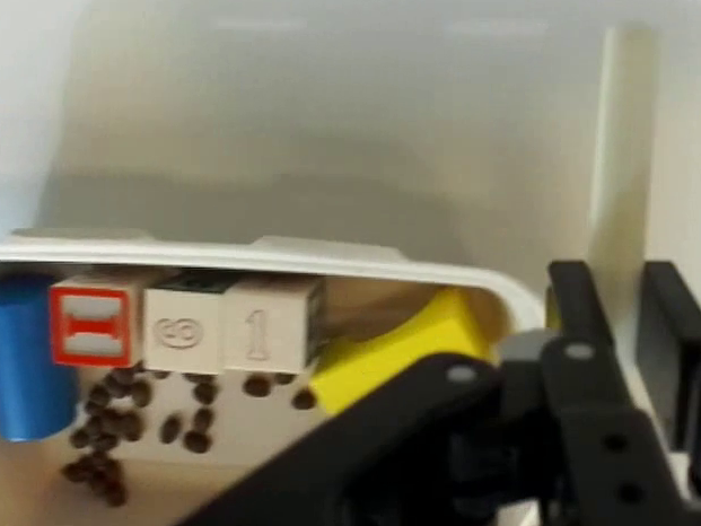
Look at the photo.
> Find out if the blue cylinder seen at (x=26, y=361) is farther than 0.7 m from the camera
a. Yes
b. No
b
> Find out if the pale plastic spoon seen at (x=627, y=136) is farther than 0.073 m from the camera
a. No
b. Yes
b
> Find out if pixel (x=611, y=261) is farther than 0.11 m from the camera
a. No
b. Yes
b
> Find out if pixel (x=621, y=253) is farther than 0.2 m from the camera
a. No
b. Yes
a
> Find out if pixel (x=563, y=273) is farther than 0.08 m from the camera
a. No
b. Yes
b
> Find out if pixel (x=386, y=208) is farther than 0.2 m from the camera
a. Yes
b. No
a
